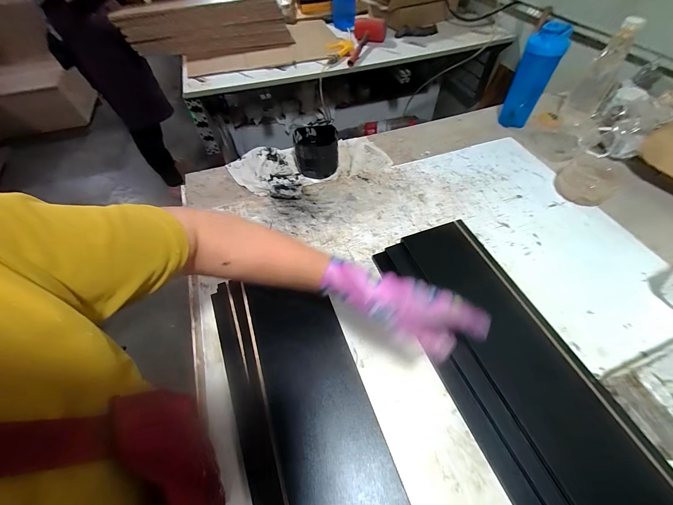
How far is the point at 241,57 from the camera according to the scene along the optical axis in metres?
1.231

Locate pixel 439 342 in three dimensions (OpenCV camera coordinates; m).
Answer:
(0.111, 0.097, 0.313)

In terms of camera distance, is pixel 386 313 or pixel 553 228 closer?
pixel 386 313

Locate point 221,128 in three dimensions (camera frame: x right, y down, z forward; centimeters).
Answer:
(-63.5, -68.4, 159.8)

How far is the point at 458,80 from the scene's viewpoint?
61.38 inches

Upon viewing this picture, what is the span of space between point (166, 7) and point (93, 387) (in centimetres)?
165.5

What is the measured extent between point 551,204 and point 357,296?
0.565m

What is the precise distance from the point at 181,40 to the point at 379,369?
160.9 centimetres

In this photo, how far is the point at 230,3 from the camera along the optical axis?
1.313 metres

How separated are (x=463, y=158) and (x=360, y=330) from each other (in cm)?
53.2

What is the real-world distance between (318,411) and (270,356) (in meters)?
0.092

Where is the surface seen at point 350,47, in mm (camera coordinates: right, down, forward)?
(61, -886, 1248)

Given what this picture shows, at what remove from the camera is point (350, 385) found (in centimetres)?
35.1

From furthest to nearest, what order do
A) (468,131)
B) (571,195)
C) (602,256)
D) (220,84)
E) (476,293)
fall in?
(220,84)
(468,131)
(571,195)
(602,256)
(476,293)

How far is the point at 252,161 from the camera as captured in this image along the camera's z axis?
0.733 m

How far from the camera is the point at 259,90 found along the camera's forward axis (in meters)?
1.187

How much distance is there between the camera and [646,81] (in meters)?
0.863

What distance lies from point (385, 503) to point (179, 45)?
175.1 centimetres

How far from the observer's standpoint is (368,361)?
1.451ft

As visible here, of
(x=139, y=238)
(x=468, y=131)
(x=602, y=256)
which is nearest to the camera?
(x=139, y=238)

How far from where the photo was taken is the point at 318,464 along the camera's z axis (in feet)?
1.012

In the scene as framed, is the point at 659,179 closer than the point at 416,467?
No

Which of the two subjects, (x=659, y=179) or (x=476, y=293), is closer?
(x=476, y=293)
